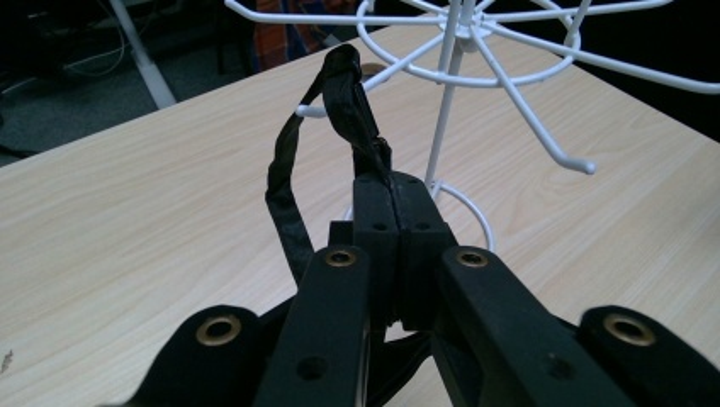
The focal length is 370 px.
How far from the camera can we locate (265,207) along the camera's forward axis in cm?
35.5

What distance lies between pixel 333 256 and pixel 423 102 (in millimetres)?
414

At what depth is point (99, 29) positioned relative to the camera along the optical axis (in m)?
1.708

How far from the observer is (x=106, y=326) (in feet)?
0.930

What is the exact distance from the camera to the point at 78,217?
344 millimetres

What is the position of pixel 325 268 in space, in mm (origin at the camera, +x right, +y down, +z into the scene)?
(-7, 13, 73)

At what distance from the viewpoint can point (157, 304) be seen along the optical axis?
29.5 cm

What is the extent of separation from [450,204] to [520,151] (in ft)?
0.385

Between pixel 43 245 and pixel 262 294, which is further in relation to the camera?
pixel 43 245

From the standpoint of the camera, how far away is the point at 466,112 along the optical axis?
1.472 ft

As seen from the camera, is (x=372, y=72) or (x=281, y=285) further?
(x=372, y=72)

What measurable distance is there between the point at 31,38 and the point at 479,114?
1715mm

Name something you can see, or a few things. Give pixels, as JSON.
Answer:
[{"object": "wire rack", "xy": [462, 77]}]

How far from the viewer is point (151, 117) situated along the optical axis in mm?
432

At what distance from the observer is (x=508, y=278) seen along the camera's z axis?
0.071 meters

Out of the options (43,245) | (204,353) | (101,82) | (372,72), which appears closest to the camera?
(204,353)

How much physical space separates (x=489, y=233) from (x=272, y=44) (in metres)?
1.055

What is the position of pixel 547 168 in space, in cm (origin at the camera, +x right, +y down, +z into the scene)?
(20.2, -3.8, 39.6)
